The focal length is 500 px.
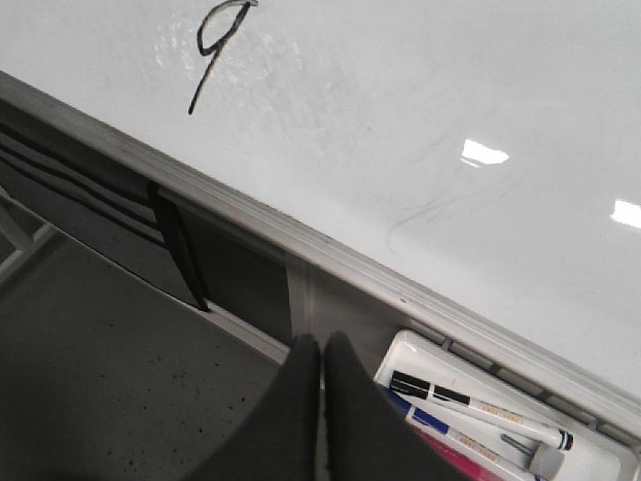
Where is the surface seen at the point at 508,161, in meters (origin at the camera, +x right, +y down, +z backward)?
(0.094, -0.040, -0.252)

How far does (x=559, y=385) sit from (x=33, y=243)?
1.206 meters

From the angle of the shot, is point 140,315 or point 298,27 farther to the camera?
point 140,315

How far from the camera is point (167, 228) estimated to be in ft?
1.720

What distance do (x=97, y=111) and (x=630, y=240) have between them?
1.083 feet

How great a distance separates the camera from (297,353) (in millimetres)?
101

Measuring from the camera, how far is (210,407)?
3.482 ft

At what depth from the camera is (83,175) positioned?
517mm

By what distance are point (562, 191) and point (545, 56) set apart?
0.211 ft

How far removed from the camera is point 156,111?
12.93 inches

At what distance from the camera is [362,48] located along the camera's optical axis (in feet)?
0.881

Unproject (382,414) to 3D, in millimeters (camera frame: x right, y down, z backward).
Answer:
(10, 27, -79)

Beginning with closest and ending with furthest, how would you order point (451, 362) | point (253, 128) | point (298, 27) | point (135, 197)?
point (298, 27) → point (253, 128) → point (451, 362) → point (135, 197)

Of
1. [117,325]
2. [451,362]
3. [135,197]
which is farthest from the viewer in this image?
[117,325]

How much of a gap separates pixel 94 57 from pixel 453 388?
36.1 centimetres

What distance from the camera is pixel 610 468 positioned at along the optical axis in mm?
394

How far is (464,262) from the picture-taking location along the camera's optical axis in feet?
0.893

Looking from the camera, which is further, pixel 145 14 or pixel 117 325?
pixel 117 325

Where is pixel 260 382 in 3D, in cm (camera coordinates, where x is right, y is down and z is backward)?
(-12.8, 30.4, -108.9)

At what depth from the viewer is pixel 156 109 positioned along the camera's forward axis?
1.076 feet

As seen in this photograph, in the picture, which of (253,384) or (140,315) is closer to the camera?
(253,384)

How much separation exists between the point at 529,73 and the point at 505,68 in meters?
0.011

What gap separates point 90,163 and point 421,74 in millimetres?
353
